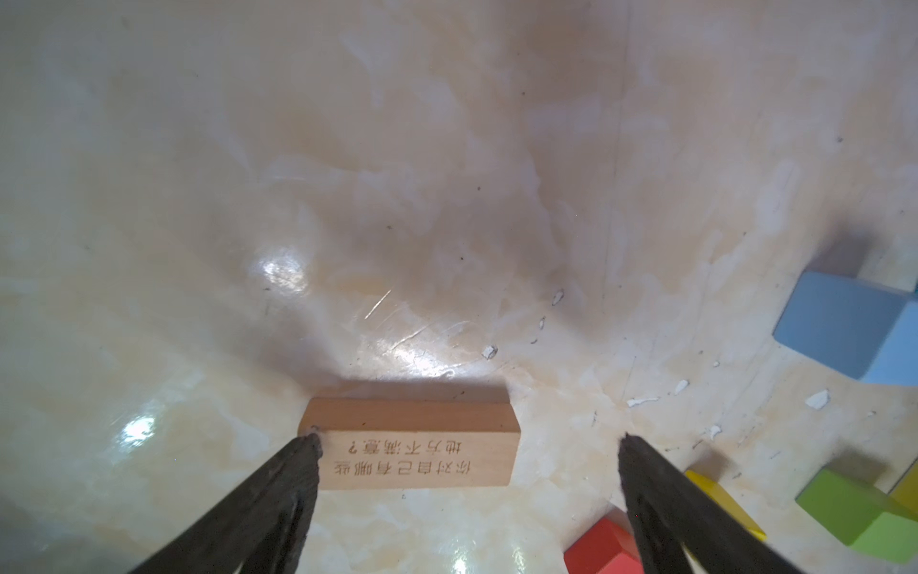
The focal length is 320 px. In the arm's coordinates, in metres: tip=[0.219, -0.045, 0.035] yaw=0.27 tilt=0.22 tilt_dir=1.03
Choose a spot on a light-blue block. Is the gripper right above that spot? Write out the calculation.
Light-blue block: pixel (836, 325)
Spot straight below the gripper: (453, 409)
Offset right in the image ≈ 0.140 m
Offset up in the image ≈ 0.025 m
Image right, in the arm's axes = (cos(yaw), sin(yaw)) = (cos(0.27), sin(0.27)) = (0.964, 0.267)
Image up, in the arm's axes = (-sin(yaw), cos(yaw)) = (-0.267, 0.964)
Move = offset right × image right + offset up × image up = 0.140 × (0.964, 0.267) + 0.025 × (-0.267, 0.964) = (0.128, 0.061) m
New position = tip + move = (0.219, -0.045) + (0.128, 0.061) = (0.347, 0.016) m
Length of the move = √(0.128² + 0.061²) = 0.142 m
Lined up (within 0.02 m)? 0.142 ≥ 0.02, so no
